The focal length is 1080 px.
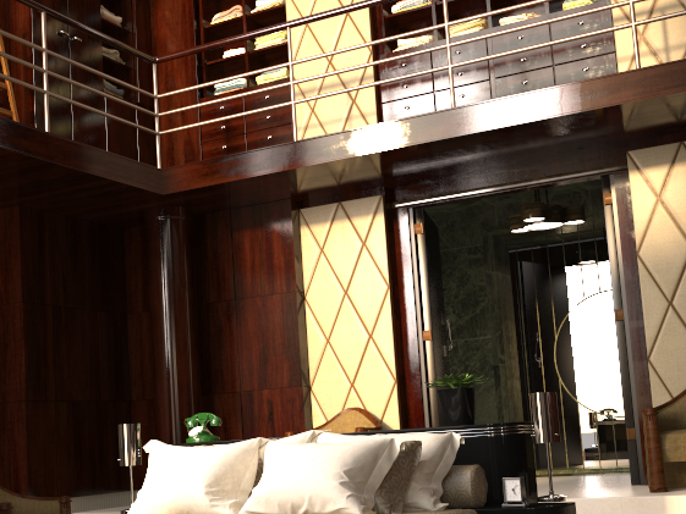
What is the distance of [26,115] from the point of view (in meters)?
6.65

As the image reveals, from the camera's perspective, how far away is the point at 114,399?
23.7ft

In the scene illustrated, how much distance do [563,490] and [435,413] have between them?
96cm

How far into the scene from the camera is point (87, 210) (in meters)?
6.96

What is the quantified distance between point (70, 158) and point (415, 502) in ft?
10.3

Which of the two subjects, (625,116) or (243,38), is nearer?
(625,116)

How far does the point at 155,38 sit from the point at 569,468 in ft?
14.3

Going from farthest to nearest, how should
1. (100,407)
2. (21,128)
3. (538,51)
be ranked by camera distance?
(100,407) → (538,51) → (21,128)

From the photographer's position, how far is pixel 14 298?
6.59 m

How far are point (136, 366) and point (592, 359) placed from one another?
10.9 ft

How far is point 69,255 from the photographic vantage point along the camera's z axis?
7013mm

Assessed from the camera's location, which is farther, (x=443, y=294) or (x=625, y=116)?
(x=443, y=294)

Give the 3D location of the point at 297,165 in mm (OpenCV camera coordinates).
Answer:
(-263, -528, 6284)

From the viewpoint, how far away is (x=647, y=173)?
20.2 feet

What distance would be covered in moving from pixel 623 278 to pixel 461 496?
2789mm

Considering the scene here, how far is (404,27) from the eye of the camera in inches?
289

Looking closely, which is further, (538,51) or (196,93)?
(196,93)

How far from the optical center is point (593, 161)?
21.1 ft

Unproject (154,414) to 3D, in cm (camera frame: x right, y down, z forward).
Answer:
(-121, 101, 689)

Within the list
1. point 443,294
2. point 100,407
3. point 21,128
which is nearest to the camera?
point 21,128

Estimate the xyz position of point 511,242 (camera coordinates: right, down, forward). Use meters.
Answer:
(1.30, -0.11, 8.45)

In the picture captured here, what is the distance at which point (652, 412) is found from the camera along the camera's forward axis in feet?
18.0

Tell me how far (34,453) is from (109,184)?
5.58 feet
